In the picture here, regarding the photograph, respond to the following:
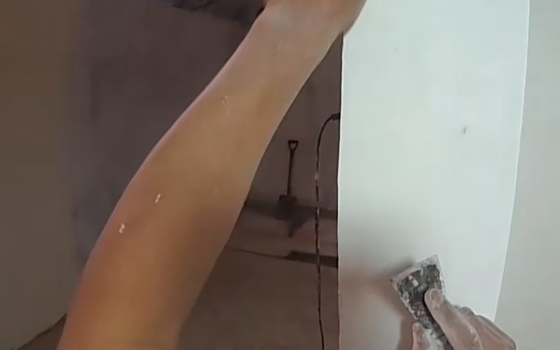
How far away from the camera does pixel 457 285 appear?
0.35 meters

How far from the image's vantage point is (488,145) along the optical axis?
322 mm

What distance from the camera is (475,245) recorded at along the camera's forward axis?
13.42 inches

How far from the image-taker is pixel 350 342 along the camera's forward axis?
1.374 ft

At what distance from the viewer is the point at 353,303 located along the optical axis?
0.41m
